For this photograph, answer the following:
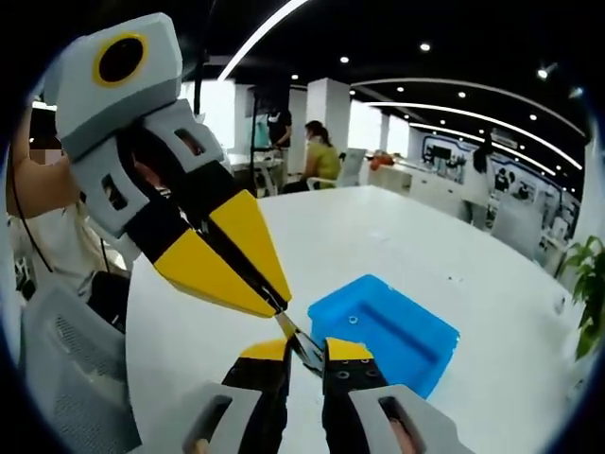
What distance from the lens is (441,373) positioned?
0.136 metres

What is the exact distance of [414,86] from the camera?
102.64 inches

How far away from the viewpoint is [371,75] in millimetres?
2729

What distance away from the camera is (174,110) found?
0.251 feet

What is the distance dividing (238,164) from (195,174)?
6.738ft

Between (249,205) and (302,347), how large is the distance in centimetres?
7.1

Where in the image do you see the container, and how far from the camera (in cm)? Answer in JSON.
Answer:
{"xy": [406, 344], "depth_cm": 22.4}

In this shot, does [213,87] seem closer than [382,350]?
No

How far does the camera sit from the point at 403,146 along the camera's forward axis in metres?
4.818

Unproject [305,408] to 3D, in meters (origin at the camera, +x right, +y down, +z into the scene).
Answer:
(0.001, 0.174, 0.156)

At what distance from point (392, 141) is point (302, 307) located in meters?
5.827

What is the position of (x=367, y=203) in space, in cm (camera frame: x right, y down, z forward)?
(25.0, -15.1, 77.1)

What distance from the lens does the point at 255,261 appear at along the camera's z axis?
7.3 centimetres

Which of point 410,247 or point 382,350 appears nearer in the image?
point 382,350

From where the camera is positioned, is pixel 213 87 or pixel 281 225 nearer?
pixel 281 225

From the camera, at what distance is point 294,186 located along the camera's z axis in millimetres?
1919

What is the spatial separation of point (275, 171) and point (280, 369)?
2.406 m

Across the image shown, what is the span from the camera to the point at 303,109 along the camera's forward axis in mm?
3657
